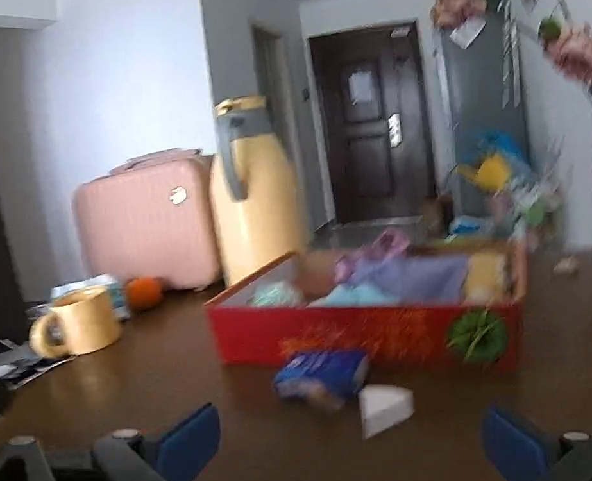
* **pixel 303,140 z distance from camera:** 4672mm.
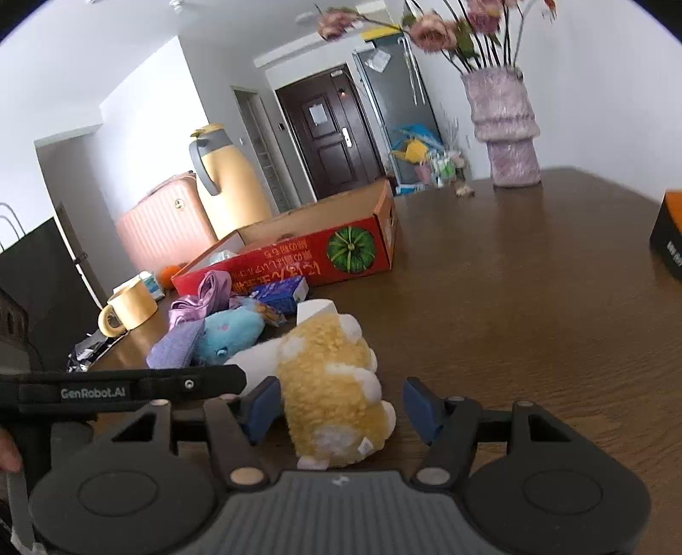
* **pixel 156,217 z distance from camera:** 679mm.
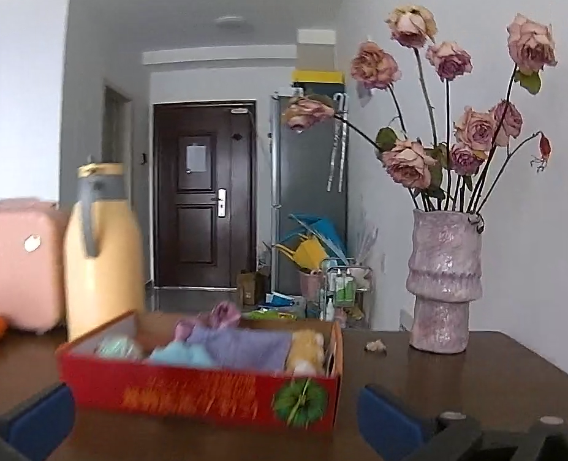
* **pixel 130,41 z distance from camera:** 4175mm.
